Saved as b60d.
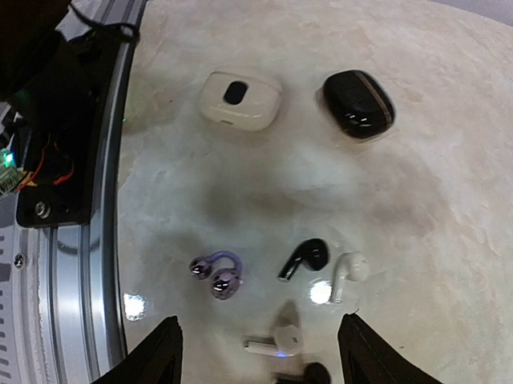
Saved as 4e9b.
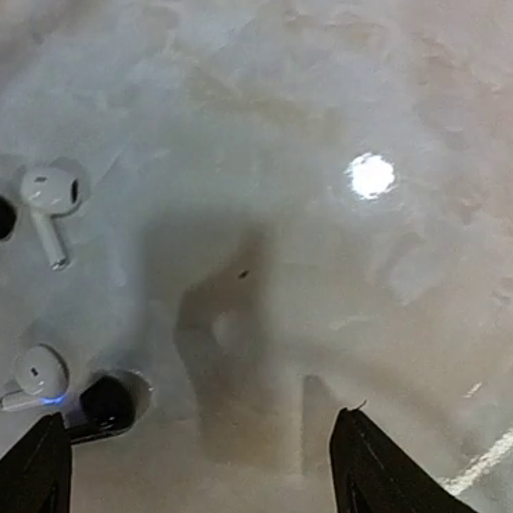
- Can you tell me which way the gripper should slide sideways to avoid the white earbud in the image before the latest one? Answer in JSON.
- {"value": "left"}
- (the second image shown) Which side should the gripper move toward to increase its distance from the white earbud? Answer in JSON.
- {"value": "right"}
